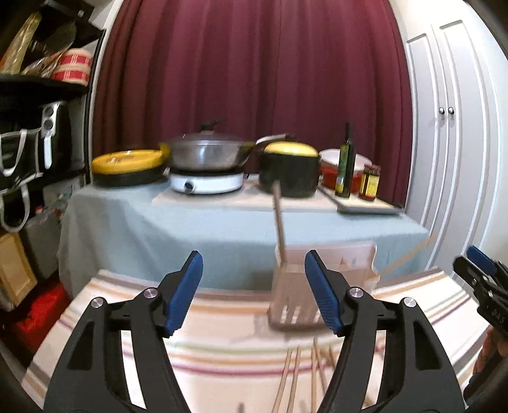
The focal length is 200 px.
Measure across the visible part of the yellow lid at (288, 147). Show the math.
True size ≈ 17.4 cm
Edges: (266, 146), (317, 150)
Size in pixels = √((317 - 266)² + (150 - 146)²) = 51 px
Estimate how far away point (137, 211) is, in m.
0.474
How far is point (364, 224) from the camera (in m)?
0.536
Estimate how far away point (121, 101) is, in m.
0.770
